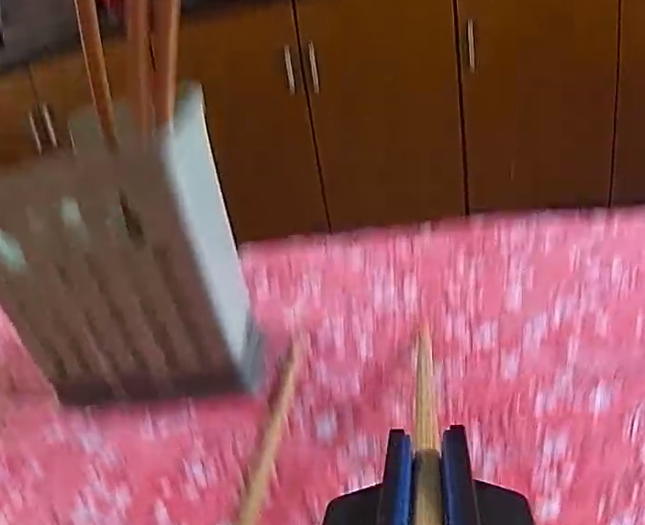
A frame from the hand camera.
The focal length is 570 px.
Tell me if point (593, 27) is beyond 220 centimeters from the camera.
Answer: no
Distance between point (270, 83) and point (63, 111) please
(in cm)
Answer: Approximately 59.5 centimeters.
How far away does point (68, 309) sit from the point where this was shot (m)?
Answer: It's about 0.264 meters away.
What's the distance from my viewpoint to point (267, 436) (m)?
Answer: It's about 0.262 meters away.
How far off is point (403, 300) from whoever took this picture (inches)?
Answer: The camera is 13.1 inches from point (403, 300).
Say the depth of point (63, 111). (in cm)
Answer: Looks like 142.5 centimeters.
